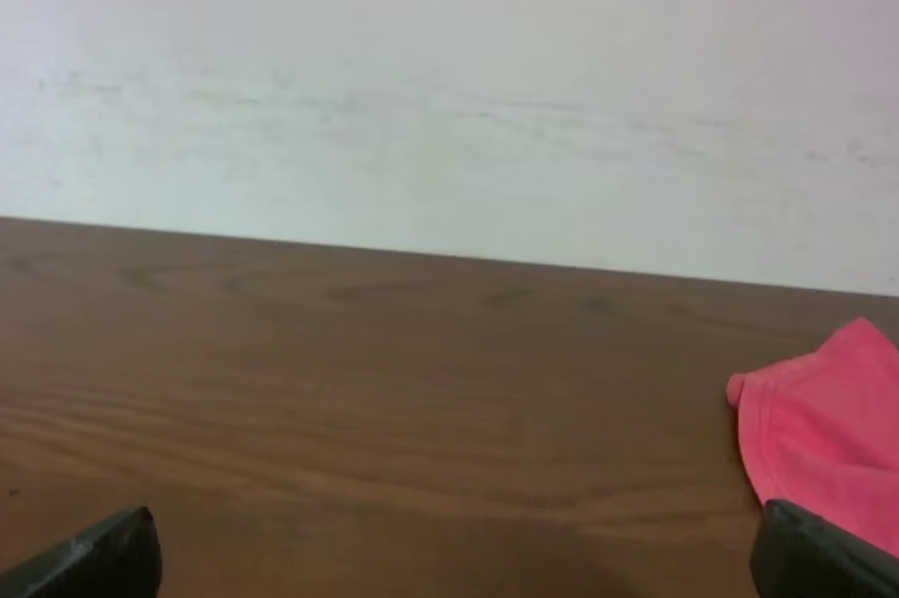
Checking alignment with the pink fabric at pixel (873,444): does the arm go left or right?
Answer:
right
How far forward until the jaws are level with the pink fabric? Measure in millimetres. Digits only.
Answer:
226
